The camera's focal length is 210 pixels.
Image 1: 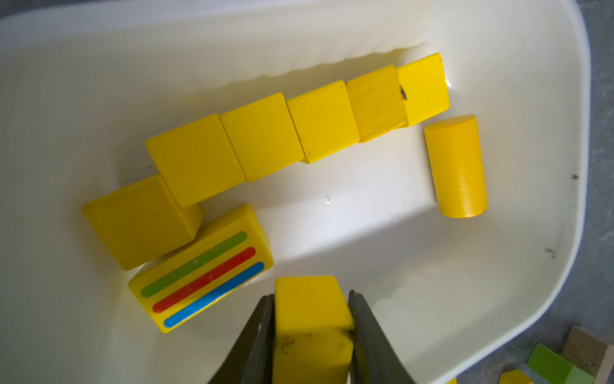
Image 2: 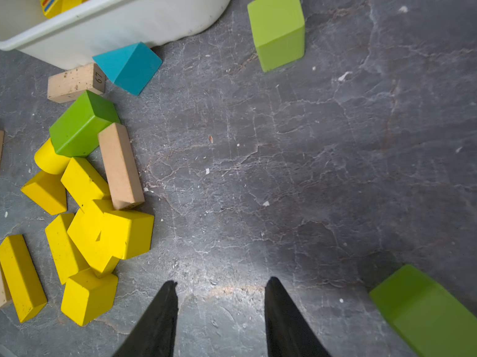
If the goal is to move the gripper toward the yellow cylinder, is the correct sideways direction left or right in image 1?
Right.
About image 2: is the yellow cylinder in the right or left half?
Left.
